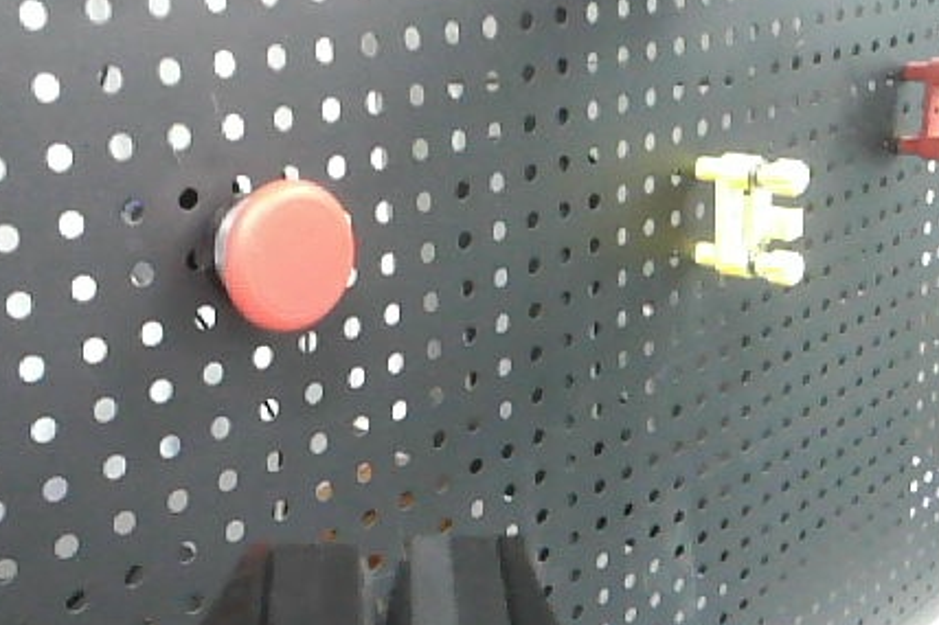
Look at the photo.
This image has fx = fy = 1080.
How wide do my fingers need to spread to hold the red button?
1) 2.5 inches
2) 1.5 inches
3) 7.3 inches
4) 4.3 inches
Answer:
2)
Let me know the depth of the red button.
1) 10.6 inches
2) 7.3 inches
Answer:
1)
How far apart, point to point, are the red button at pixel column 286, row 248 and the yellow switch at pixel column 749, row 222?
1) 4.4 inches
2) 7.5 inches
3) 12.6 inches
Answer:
2)
